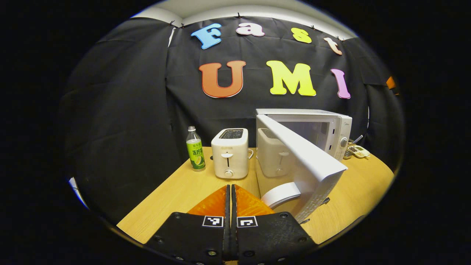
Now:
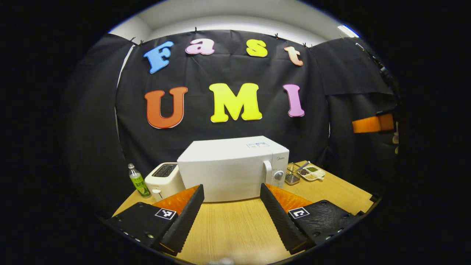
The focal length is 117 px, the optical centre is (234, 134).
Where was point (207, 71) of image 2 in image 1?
[262, 49]
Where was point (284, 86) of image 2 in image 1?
[331, 70]
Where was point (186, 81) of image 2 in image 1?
[243, 56]
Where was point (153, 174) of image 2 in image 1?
[220, 137]
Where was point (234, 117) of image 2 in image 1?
[292, 92]
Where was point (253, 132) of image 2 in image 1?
[309, 107]
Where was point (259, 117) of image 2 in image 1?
[314, 94]
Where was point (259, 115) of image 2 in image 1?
[314, 92]
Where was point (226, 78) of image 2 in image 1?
[280, 57]
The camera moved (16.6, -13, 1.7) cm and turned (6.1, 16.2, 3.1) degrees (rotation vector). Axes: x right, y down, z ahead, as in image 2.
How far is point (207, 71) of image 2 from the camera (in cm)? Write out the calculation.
Same point in image 1: (262, 49)
Lens distortion: too large to triangulate
Depth by eye ≈ 70.3 cm
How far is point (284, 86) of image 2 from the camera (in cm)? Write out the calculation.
Same point in image 1: (331, 70)
Lens distortion: too large to triangulate
Depth by eye ≈ 78.7 cm
